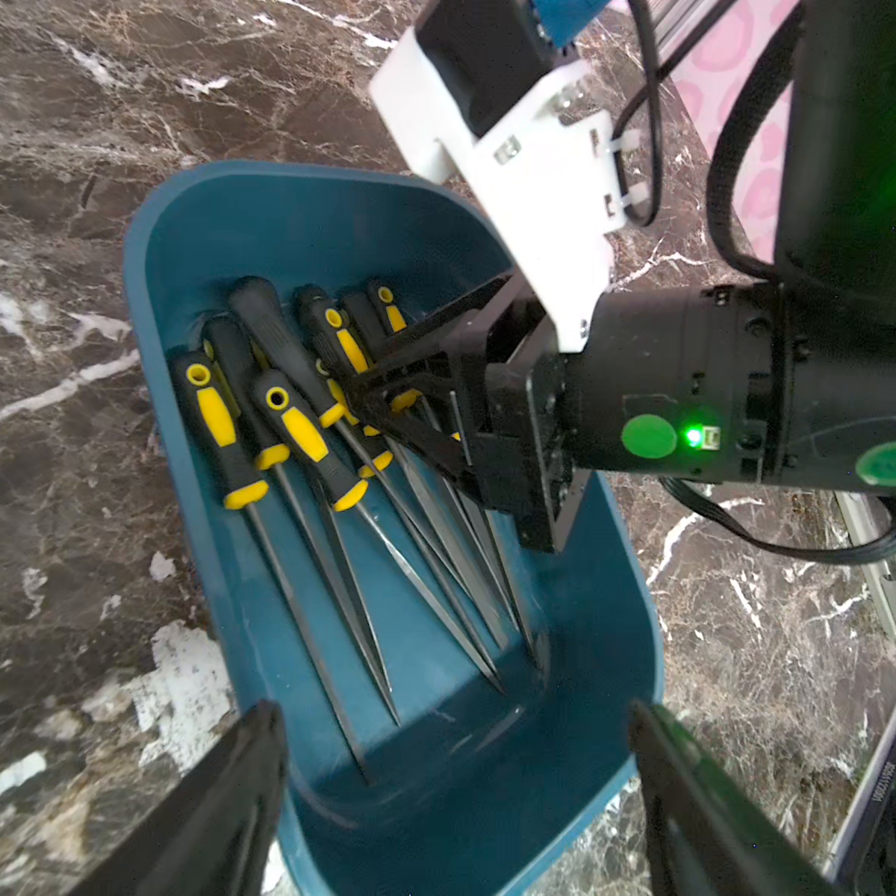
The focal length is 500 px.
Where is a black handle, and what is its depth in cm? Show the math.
Pixel: (206, 405)
Endpoints: (183, 351), (247, 505)
Span in pixels = sqrt((247 - 183)**2 + (505 - 351)**2) = 167 px
Physical span ~ 6.2 cm
Distance = focal length * physical span / span in pixels = 500 * 6.2 / 167 = 18.6 cm
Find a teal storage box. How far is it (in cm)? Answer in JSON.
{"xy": [495, 773], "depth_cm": 20.0}
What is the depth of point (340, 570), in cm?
21.9
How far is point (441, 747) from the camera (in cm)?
21.2
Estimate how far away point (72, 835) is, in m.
0.155
